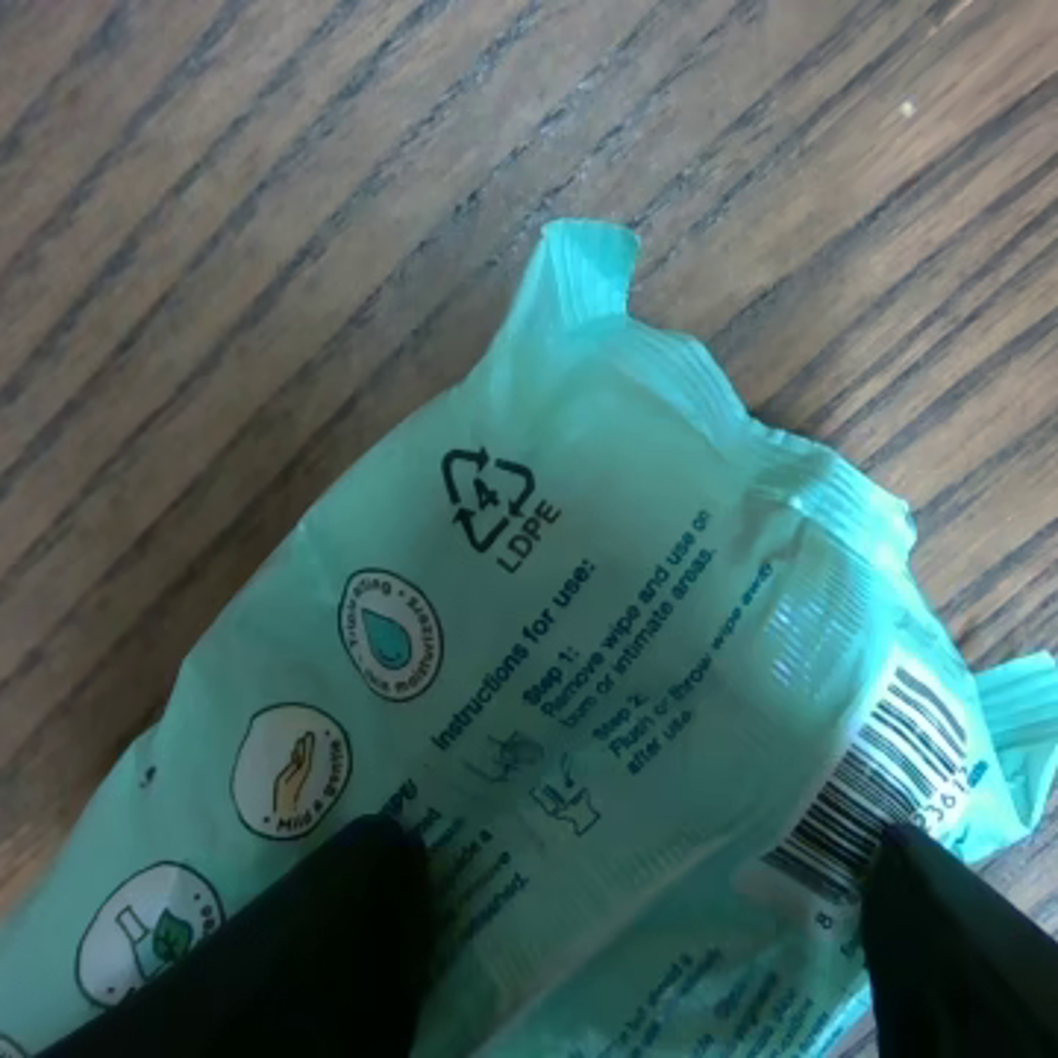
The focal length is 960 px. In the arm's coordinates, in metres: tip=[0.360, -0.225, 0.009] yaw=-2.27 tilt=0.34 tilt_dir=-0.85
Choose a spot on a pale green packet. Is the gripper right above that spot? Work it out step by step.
Pale green packet: at (580, 648)
Going straight down, the gripper lands at: (628, 868)
Gap right in the picture ≈ -0.004 m
Gap up in the picture ≈ 0.024 m
Picture right, in the arm's axes = (cos(yaw), sin(yaw)) = (cos(-2.27), sin(-2.27)) = (-0.644, -0.765)
Picture up, in the arm's axes = (-sin(yaw), cos(yaw)) = (0.765, -0.644)
Move = gap right * picture right + gap up * picture up = -0.004 * (-0.644, -0.765) + 0.024 * (0.765, -0.644) = (0.021, -0.012) m
Target = tip + move = (0.360, -0.225) + (0.021, -0.012) = (0.381, -0.237) m
Length of the move = sqrt(0.021^2 + (-0.012)^2) = 0.024 m
Lined up (within 0.02 m)? 0.024 >= 0.02, so no
